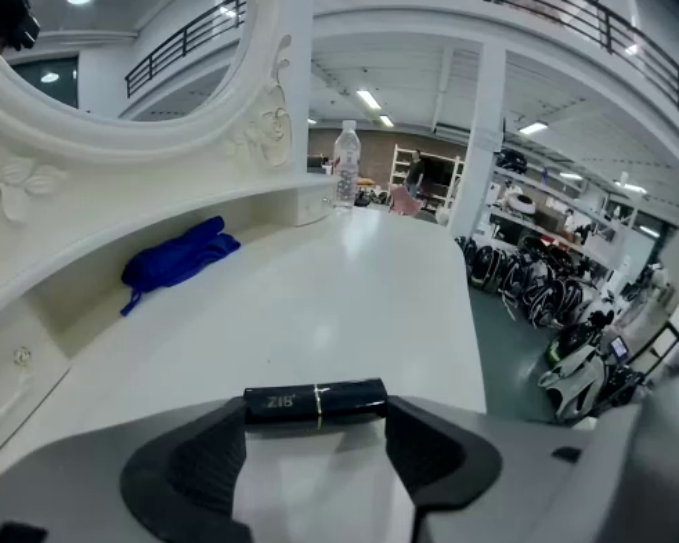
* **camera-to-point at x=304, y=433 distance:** 91 mm
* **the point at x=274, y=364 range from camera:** 132 mm
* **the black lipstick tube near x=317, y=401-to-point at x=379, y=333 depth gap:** 90 mm
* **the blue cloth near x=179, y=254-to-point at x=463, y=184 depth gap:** 1825 mm
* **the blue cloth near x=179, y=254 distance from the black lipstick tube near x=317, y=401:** 243 mm
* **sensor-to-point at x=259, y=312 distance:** 177 mm
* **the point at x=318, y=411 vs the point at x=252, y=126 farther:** the point at x=252, y=126
